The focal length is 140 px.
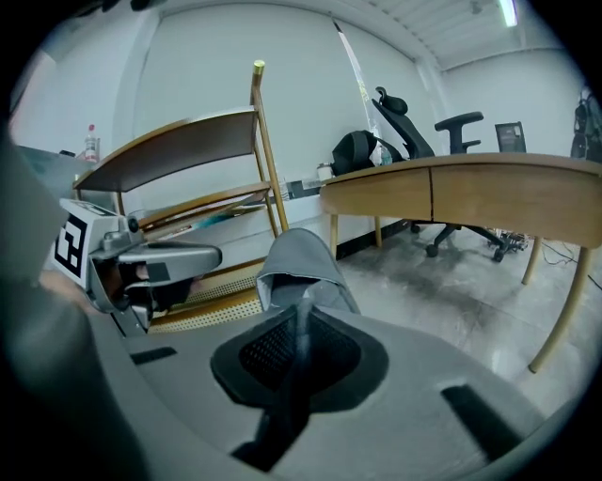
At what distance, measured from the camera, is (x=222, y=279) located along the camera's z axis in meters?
0.607

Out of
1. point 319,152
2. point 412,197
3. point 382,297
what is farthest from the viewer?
point 319,152

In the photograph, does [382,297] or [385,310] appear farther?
[382,297]

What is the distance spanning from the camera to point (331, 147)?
0.912 metres

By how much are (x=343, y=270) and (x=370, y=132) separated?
0.833m

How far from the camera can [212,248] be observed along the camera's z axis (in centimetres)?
14.6

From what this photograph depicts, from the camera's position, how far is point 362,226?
2.787 ft

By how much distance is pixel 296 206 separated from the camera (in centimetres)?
66.6

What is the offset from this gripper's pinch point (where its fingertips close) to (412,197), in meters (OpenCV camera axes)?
(0.266, -0.146, 0.170)

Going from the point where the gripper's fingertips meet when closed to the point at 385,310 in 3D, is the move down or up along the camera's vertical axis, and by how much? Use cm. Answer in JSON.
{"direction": "down", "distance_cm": 20.3}

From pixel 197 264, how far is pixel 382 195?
1.371ft

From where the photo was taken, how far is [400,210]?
0.315m

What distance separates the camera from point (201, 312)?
12.74 inches

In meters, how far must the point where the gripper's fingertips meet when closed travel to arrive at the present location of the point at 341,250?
0.759

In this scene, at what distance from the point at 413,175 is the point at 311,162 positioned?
0.746 meters

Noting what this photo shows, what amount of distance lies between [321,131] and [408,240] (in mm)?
978

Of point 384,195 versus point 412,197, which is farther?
point 384,195

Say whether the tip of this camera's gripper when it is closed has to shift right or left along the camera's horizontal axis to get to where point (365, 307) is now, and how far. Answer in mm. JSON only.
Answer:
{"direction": "right", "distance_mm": 237}

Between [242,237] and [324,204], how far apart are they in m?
0.387

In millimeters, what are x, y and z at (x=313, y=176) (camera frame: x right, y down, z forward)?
(77, -412, 906)

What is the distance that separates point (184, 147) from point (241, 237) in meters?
0.407

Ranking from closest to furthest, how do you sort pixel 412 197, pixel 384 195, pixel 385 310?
pixel 412 197
pixel 384 195
pixel 385 310

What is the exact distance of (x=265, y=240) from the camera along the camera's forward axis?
2.141 ft

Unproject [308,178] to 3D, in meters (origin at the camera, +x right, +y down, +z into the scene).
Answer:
(0.045, -0.387, 0.896)

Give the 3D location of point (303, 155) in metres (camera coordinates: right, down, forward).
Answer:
(0.007, -0.536, 0.849)

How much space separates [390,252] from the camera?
2.543ft

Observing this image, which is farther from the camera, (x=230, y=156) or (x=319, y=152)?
(x=319, y=152)
